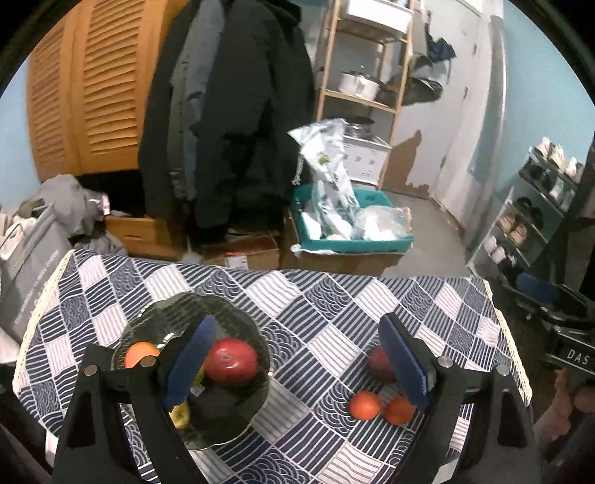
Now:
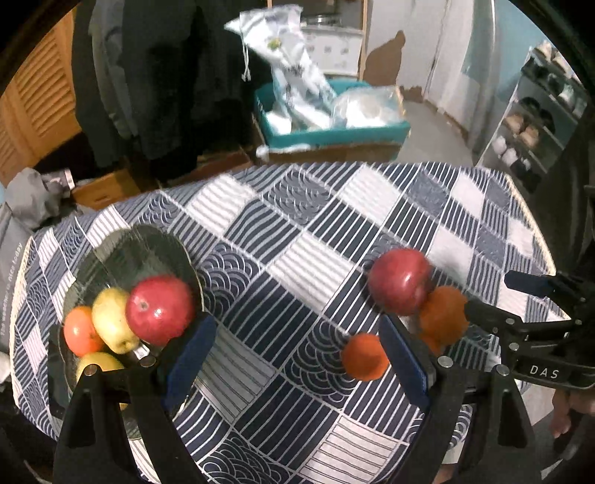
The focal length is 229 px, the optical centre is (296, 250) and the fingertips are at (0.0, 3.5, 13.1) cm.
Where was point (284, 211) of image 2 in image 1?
[318, 307]
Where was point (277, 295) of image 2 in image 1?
[311, 363]
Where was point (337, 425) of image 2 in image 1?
[343, 447]
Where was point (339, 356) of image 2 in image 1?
[346, 405]
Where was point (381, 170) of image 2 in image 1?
[386, 283]
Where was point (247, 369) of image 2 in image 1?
[289, 407]
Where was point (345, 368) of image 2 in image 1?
[350, 412]
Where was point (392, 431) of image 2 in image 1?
[378, 456]
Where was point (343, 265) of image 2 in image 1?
[353, 349]
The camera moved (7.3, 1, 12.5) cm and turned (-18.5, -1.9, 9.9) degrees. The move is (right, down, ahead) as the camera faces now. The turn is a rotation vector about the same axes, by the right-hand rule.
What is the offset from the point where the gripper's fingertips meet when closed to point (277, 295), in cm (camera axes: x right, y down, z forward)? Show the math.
Match in image 1: (311, 363)
Lens distortion: too large to triangulate
Depth by eye ≈ 22.2 cm
Right of the camera = (x - centre x) · depth / focal length = (277 - 296) · 22.2 / 229 = -1.8 cm
Down from the camera = (y - centre y) · depth / focal length = (295 - 250) · 22.2 / 229 = 4.4 cm
From the fingertips = (right, down, depth) - fingertips = (-1.8, 4.4, 22.2) - (0.0, 3.5, 13.1) = (-1.8, 0.9, 9.1) cm
Would the fingertips close on that exact spot? no
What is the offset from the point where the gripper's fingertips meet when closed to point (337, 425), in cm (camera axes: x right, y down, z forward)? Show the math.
Match in image 1: (343, 447)
Lens distortion: too large to triangulate
Depth by eye ≈ 15.9 cm
Right of the camera ≈ 3.7 cm
Down from the camera ≈ 15.7 cm
From the fingertips = (right, down, depth) - fingertips = (3.7, 15.7, 15.9) - (0.0, 3.5, 13.1) = (3.7, 12.2, 2.8) cm
Would the fingertips close on that exact spot? no
